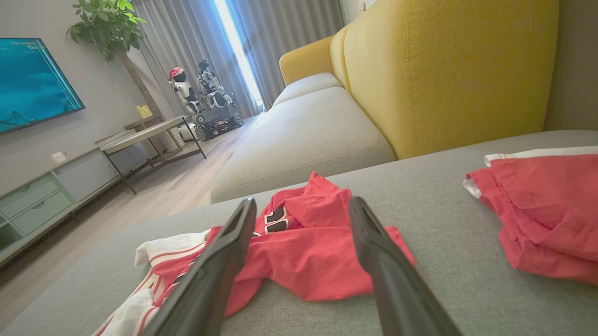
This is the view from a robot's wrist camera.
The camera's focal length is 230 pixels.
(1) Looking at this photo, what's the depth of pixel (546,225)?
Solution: Approximately 17.0 cm
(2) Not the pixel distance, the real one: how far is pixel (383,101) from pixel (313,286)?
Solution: Approximately 57.8 cm
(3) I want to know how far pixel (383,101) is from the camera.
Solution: Approximately 63.7 cm
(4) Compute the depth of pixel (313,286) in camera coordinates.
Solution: Approximately 22.0 cm
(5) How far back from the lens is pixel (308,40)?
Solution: Approximately 318.0 cm
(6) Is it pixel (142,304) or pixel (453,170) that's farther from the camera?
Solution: Pixel (453,170)
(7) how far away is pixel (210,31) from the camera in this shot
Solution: Approximately 317.3 cm
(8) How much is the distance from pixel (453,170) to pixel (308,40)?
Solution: Approximately 348.6 cm
